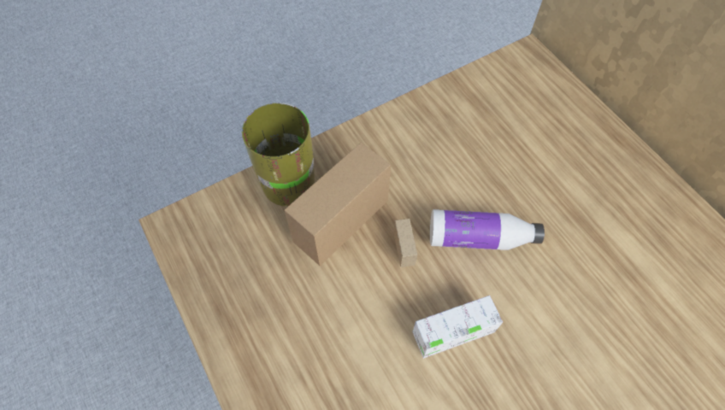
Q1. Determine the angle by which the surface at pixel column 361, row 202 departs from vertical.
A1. 0°

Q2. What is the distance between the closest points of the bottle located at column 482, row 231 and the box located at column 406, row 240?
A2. 26 mm

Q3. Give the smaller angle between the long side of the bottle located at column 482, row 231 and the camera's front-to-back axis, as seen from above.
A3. 86°

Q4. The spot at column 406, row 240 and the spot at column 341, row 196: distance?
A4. 115 mm

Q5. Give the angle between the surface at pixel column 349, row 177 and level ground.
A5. 0°

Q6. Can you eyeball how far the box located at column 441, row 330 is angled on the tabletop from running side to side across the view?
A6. 19°

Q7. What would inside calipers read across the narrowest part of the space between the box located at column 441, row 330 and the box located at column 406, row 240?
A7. 88 mm

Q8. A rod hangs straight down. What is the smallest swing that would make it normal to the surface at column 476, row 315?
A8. 0°

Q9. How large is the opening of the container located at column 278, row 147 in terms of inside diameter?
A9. 88 mm

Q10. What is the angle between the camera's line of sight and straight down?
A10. 29°

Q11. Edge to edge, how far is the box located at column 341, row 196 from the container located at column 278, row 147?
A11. 34 mm

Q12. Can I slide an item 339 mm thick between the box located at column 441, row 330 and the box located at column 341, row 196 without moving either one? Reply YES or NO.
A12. NO

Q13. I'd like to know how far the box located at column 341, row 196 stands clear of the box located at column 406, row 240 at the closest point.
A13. 42 mm

